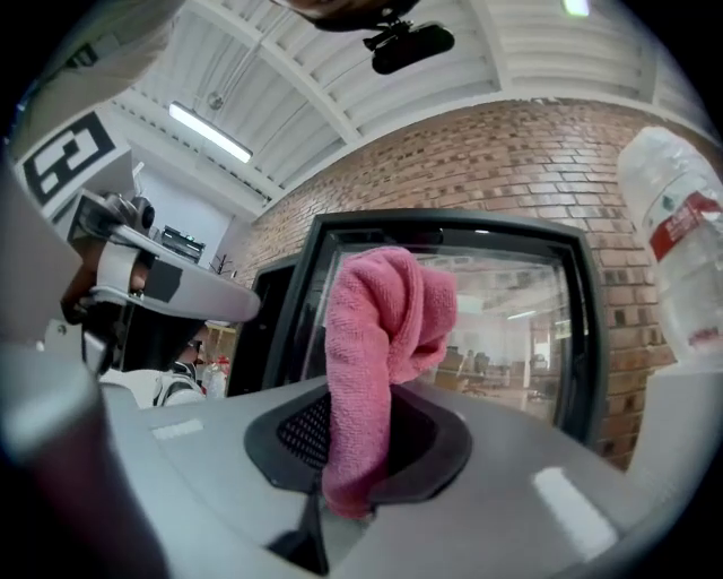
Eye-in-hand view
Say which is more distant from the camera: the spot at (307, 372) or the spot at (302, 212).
The spot at (302, 212)
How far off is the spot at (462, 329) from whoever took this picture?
16.6 cm
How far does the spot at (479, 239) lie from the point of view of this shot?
17.0 cm
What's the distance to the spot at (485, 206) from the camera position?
52.4 cm
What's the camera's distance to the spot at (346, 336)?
7.6 cm
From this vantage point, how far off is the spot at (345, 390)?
6.9 cm
